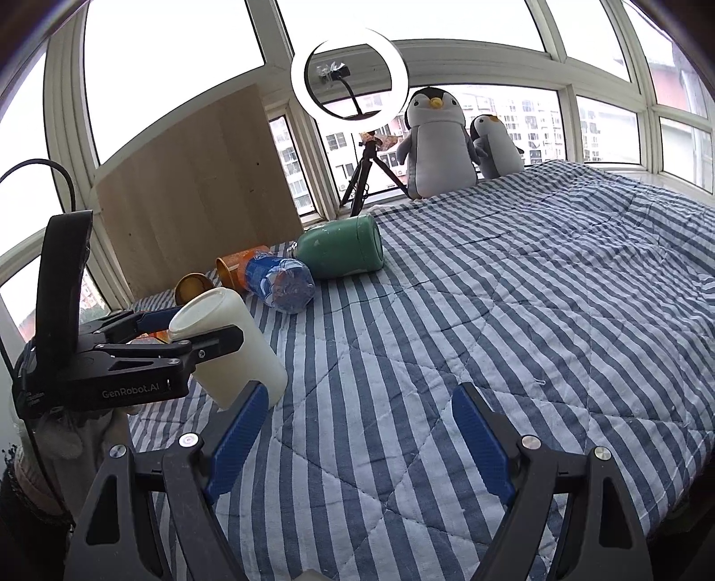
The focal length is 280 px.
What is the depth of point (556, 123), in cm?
61.8
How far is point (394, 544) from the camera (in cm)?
10.8
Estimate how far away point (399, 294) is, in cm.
30.6
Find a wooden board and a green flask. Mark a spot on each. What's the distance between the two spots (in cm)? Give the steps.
Wooden board: pixel (202, 192), depth ~ 53.7 cm
Green flask: pixel (336, 249), depth ~ 34.0 cm
Difference in the image plane ~ 39.8 cm
Depth difference = 53.7 - 34.0 = 19.7 cm
Distance = sqrt(difference in the image plane**2 + depth difference**2) = sqrt(39.8**2 + 19.7**2) = 44.4 cm
